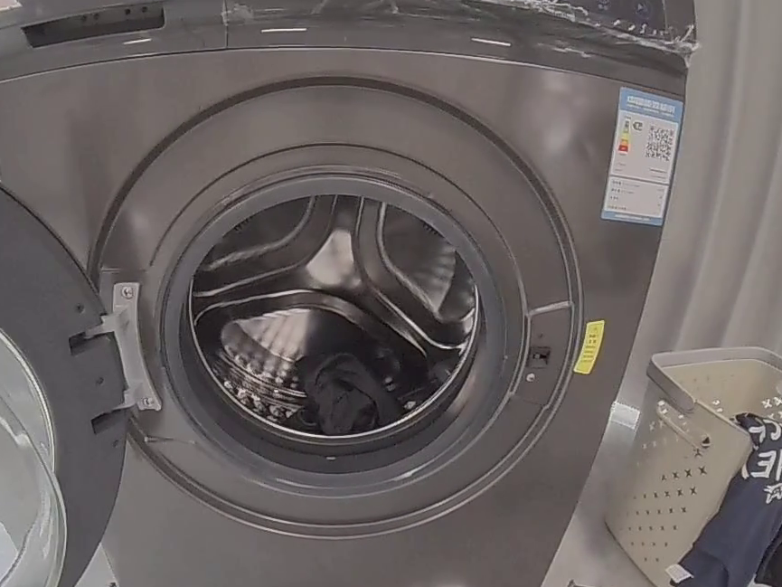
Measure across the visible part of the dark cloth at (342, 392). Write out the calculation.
Actual span ≈ 9.8 cm
Opposite edges: (308, 403), (381, 380)
Apparent span = sqrt((381 - 308)^2 + (403 - 380)^2) = 77 px
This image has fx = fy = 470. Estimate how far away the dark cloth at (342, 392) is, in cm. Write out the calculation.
Depth = focal length * actual span / apparent span = 470 * 9.8 / 77 = 59.8 cm
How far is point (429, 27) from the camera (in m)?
0.292
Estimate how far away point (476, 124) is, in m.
0.328
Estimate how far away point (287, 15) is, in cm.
28.8
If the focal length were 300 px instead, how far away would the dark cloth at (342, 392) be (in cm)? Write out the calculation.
Depth = focal length * actual span / apparent span = 300 * 9.8 / 77 = 38.2 cm
